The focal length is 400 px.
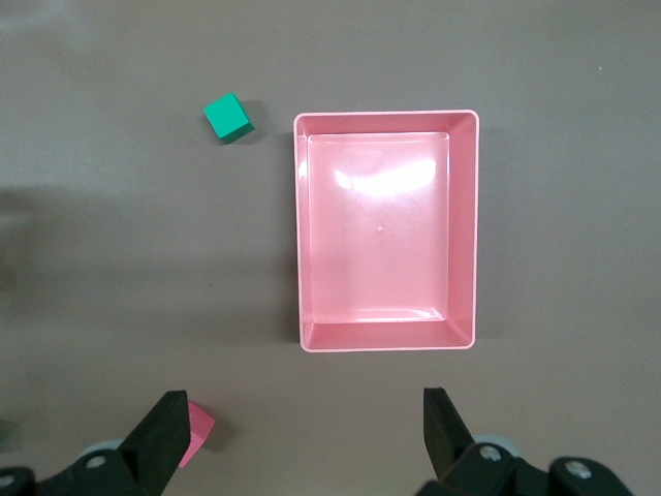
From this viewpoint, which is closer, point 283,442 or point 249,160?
point 249,160

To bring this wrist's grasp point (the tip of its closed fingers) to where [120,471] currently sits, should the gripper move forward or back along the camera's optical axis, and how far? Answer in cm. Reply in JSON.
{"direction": "back", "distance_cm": 6.4}

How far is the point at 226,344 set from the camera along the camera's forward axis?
65.4cm

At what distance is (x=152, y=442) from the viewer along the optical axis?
0.12 meters

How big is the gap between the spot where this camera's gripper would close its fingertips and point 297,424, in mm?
559

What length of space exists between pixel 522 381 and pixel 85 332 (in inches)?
28.58

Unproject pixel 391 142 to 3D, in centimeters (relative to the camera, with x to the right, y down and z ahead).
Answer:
(9.0, -16.4, 61.1)

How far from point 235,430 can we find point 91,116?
557 millimetres

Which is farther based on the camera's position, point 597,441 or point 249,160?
point 597,441

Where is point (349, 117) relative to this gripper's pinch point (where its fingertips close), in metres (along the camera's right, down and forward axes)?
(0.033, -0.234, 0.361)

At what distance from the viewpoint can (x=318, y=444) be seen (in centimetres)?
67.3

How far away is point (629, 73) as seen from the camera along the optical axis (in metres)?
0.60

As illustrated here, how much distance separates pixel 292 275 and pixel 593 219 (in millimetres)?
482

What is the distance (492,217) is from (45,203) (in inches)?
27.82

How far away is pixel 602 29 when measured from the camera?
1.934 feet

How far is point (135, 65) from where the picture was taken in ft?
1.98

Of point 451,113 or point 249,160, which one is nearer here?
point 451,113

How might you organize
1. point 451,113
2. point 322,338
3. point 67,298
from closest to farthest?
point 451,113 → point 322,338 → point 67,298

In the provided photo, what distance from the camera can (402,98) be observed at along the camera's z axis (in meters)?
0.60

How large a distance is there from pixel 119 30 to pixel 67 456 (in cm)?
70.5

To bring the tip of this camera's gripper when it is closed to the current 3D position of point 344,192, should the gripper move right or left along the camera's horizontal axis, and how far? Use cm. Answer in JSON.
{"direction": "right", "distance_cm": 2.9}

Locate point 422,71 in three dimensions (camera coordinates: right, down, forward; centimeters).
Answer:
(13.6, -26.8, 60.0)

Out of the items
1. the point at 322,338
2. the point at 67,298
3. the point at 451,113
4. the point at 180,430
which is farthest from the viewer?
the point at 67,298

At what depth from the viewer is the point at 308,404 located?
66.5 cm

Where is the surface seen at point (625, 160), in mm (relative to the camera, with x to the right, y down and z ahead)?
(452, -138, 612)

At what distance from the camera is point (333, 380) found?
65.9 centimetres

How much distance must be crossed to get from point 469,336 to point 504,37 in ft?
1.46
